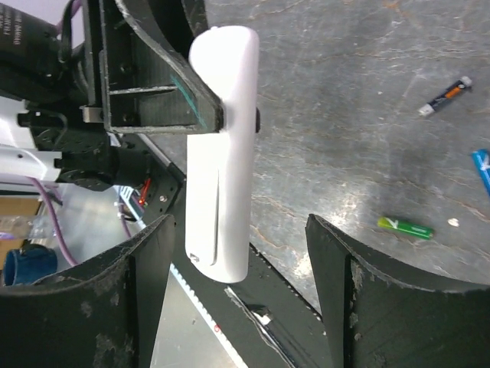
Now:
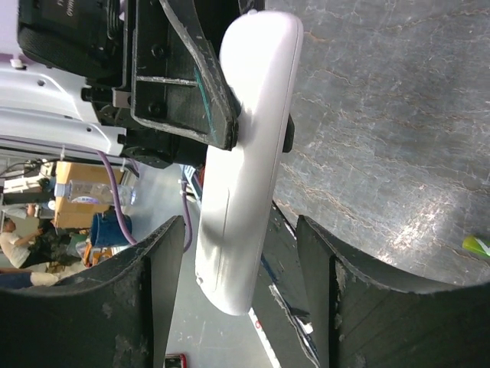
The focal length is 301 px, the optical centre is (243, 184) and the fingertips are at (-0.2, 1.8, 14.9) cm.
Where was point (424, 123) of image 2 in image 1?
[340, 135]
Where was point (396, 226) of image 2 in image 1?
[329, 217]
